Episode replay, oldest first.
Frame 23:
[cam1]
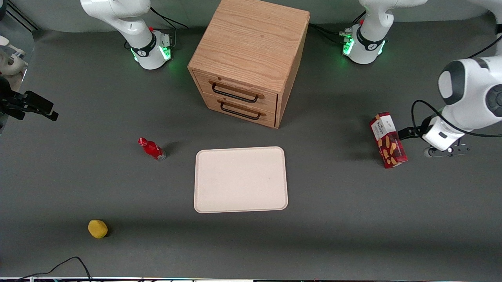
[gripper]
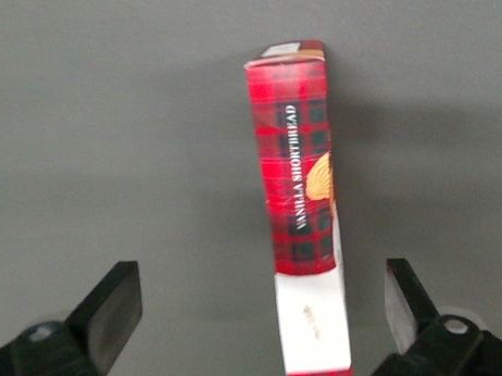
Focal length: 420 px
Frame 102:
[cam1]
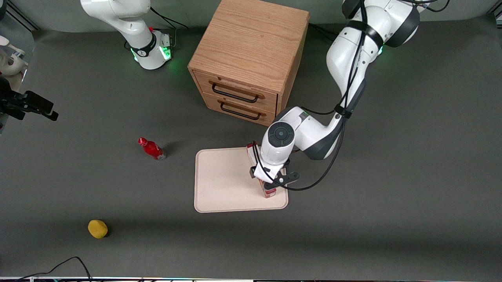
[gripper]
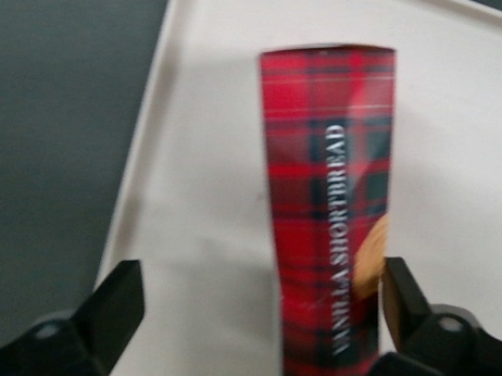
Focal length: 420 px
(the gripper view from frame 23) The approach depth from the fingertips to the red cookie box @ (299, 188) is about 7.2 centimeters.
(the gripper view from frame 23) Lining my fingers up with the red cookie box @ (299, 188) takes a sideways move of 1.7 centimeters to the right.
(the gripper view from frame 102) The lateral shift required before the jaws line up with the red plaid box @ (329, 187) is 2.4 centimeters to the right.
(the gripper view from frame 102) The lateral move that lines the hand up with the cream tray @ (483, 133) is 12.1 centimeters to the right.
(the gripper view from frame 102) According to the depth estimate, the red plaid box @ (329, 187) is 12.7 centimeters from the camera.
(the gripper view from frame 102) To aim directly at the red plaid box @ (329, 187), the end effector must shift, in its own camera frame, up.
